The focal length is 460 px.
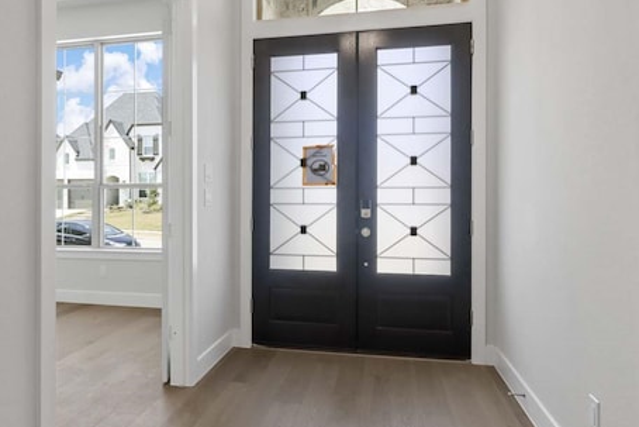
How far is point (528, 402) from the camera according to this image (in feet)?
8.46

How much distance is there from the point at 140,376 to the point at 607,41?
9.67 feet

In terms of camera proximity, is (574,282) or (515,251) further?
(515,251)

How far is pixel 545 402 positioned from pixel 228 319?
2055 mm

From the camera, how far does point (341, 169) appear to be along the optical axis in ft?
11.2

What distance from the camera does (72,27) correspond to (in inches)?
188

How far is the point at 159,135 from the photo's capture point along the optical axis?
484cm

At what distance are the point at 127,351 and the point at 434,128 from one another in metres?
2.77

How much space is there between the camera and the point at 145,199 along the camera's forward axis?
16.0ft

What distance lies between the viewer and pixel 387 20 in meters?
3.33

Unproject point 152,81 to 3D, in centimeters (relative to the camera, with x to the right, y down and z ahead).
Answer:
(-180, -143, 483)

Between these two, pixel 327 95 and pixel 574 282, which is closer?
pixel 574 282

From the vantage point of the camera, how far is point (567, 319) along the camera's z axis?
6.78 ft

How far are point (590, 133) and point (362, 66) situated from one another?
186 centimetres

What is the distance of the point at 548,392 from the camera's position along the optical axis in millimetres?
2303

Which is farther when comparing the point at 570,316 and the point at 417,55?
the point at 417,55

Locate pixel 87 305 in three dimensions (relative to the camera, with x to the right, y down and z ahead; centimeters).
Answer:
(-249, 98, 483)

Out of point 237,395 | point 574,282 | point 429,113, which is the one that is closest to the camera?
point 574,282

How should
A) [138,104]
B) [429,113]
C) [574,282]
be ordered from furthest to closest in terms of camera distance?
[138,104] → [429,113] → [574,282]

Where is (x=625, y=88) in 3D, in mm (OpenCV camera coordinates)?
(968, -401, 1552)

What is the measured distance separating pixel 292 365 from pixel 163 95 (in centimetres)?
195

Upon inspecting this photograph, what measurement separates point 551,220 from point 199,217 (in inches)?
75.0

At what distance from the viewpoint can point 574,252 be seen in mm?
1977
